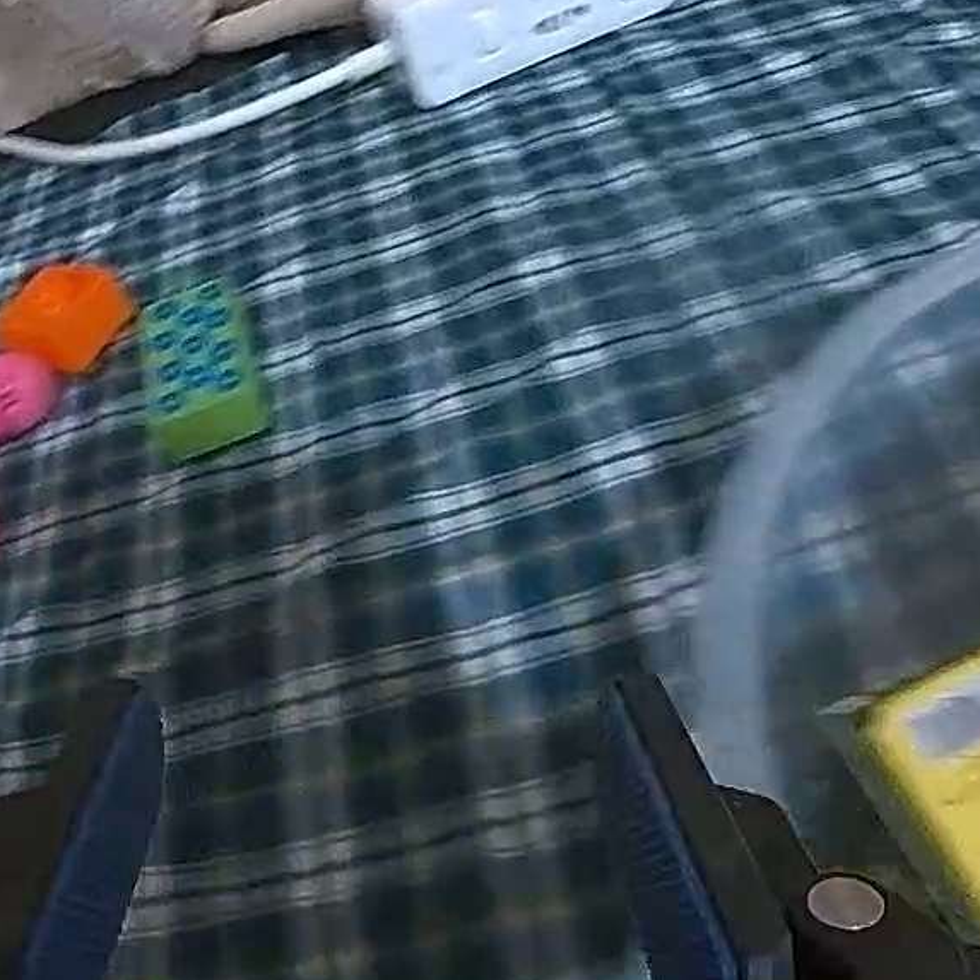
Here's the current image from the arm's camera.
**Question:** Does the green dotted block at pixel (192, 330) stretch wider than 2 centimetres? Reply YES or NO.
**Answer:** YES

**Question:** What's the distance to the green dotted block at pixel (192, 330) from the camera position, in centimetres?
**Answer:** 30.1 centimetres

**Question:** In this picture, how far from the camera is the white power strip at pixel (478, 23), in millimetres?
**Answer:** 377 millimetres

